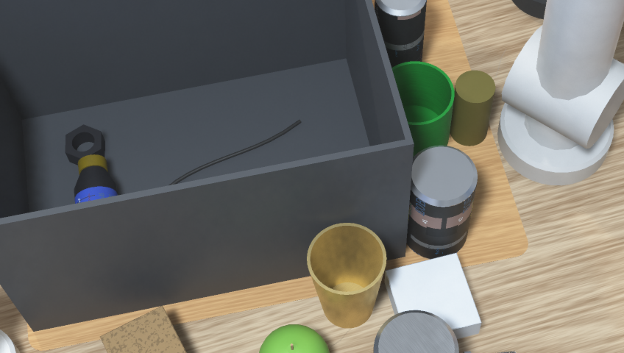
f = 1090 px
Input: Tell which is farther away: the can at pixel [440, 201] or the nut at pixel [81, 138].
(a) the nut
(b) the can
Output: (a)
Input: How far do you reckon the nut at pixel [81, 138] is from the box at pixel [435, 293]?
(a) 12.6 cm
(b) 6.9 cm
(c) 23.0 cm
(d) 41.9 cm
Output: (d)
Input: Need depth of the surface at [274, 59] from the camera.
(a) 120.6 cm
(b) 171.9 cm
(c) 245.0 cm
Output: (a)
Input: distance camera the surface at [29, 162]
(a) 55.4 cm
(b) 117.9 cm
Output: (b)
